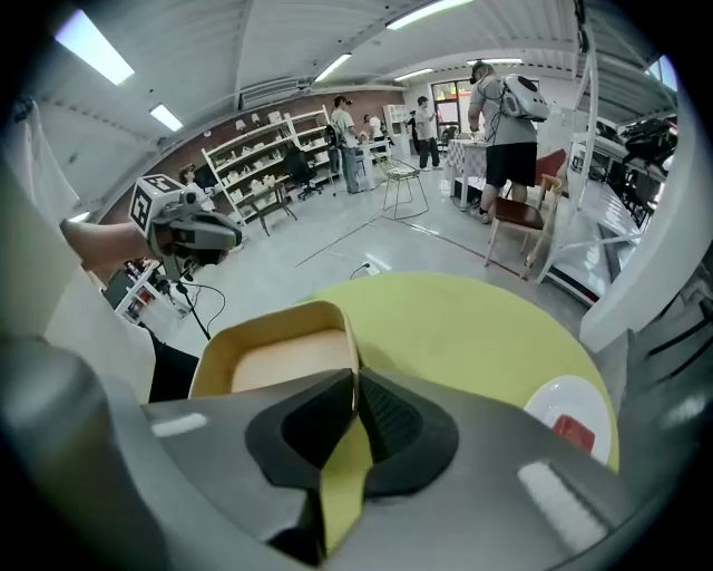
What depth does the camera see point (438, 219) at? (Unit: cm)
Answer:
167.6 centimeters
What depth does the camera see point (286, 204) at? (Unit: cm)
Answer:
355.2 centimeters
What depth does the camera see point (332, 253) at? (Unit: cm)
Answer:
171.7 centimeters
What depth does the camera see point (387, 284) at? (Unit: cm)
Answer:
26.5 centimeters
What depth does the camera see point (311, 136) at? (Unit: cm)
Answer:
331.3 centimeters
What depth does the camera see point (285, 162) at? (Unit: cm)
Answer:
306.1 centimeters
